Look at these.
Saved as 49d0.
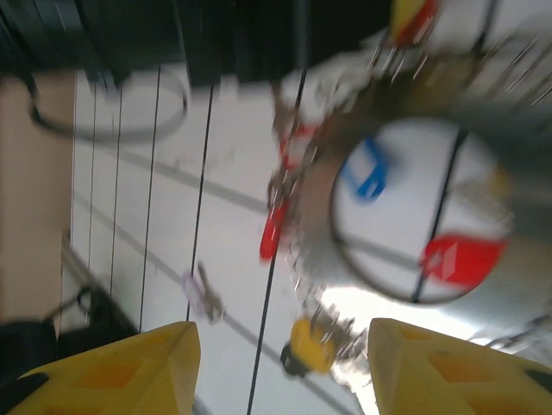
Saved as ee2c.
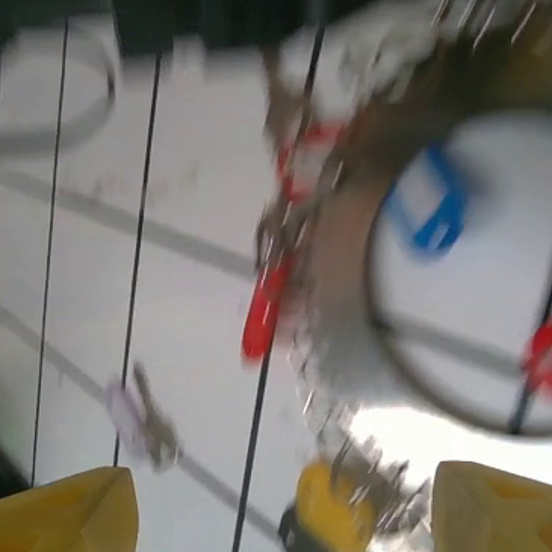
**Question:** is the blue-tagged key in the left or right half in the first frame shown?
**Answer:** right

